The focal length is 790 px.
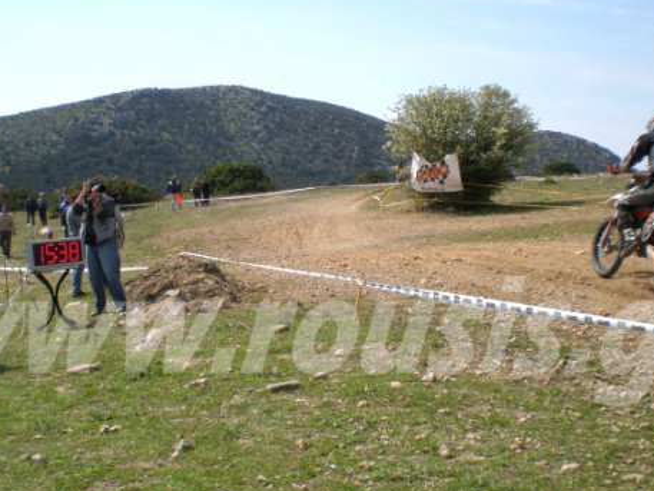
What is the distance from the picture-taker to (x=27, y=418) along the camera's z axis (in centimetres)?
690

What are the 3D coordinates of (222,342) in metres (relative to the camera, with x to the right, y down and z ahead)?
(-1.15, 1.07, 8.76)

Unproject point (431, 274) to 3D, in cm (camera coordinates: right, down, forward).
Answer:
(149, 41, 1141)

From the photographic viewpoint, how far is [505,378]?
6881 mm

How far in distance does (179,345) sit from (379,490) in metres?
4.50

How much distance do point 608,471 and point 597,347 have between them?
2.47 m

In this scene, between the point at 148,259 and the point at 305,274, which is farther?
the point at 148,259

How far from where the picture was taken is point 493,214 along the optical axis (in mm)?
22659

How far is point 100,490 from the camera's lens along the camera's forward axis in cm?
516

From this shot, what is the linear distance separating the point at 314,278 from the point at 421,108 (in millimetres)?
14448

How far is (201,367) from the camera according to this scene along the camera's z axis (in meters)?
8.01

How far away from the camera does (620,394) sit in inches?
248

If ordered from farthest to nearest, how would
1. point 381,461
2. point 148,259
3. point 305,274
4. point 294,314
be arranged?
point 148,259
point 305,274
point 294,314
point 381,461

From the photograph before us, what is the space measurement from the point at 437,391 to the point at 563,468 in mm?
1794

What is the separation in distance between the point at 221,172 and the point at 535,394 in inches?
1832

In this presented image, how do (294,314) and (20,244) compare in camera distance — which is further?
(20,244)

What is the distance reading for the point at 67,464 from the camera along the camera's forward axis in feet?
18.7

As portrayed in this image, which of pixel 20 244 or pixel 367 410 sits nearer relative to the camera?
pixel 367 410

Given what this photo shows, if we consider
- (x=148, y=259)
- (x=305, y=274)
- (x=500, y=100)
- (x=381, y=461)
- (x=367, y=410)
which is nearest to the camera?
(x=381, y=461)

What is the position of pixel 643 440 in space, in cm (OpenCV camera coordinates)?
(213, 131, 543)

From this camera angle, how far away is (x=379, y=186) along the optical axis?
3813 cm

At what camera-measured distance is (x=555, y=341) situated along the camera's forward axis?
24.7ft

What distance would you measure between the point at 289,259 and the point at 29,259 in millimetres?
5315
